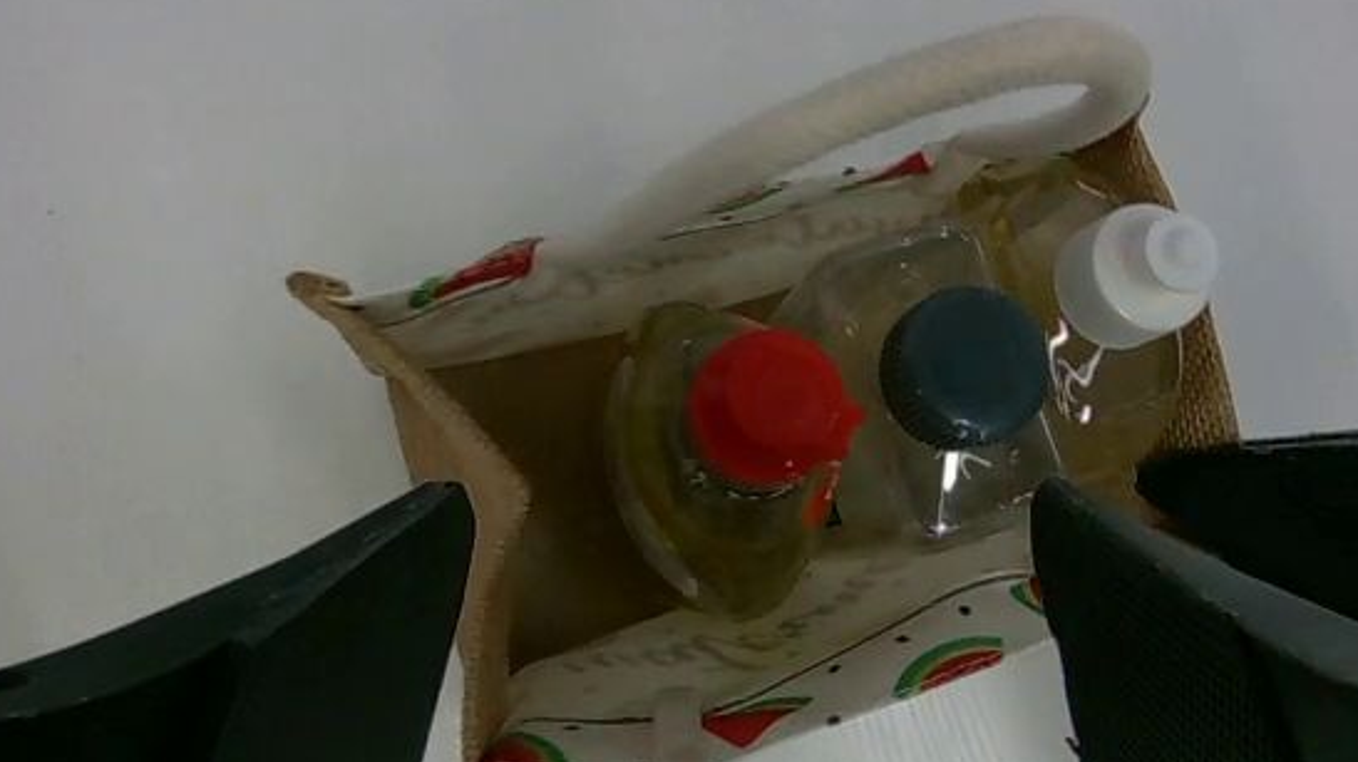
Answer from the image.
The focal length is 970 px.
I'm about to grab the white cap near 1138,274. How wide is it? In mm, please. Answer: 37mm.
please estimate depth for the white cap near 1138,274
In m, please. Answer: 0.216m.
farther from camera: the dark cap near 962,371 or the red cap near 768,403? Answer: The dark cap.
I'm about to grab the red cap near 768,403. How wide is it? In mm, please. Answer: 31mm.
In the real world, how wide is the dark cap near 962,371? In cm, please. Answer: 3.6cm.
